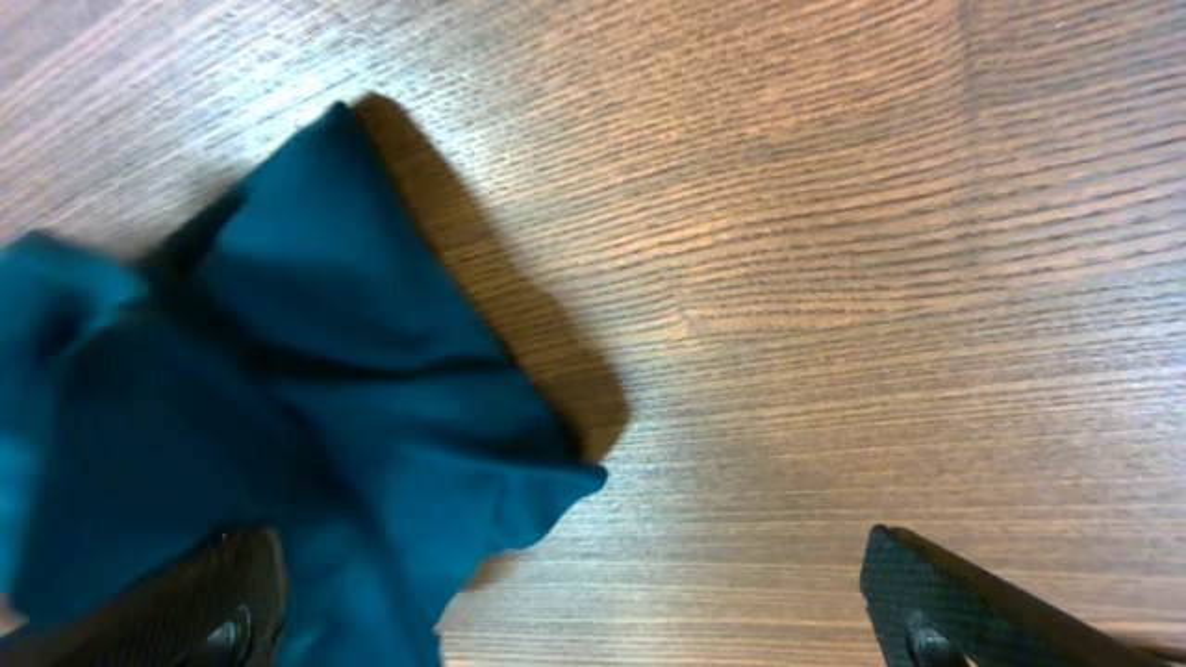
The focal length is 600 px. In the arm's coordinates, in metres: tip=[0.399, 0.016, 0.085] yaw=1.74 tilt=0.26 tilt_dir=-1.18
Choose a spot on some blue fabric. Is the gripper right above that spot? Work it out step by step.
Blue fabric: at (265, 378)
Spot straight below the gripper: (671, 304)
Gap right in the picture ≈ -0.122 m
Gap up in the picture ≈ -0.027 m
Picture right, in the arm's axes = (cos(yaw), sin(yaw)) = (cos(1.74), sin(1.74)) = (-0.168, 0.986)
Picture up, in the arm's axes = (-sin(yaw), cos(yaw)) = (-0.986, -0.168)
Move = gap right · picture right + gap up · picture up = -0.122 · (-0.168, 0.986) + (-0.027) · (-0.986, -0.168) = (0.047, -0.116) m
Goal = tip + move = (0.399, 0.016) + (0.047, -0.116) = (0.446, -0.100) m
Length of the move = √(0.047² + (-0.116)²) = 0.125 m
Lined up (within 0.02 m)? 0.125 ≥ 0.02, so no
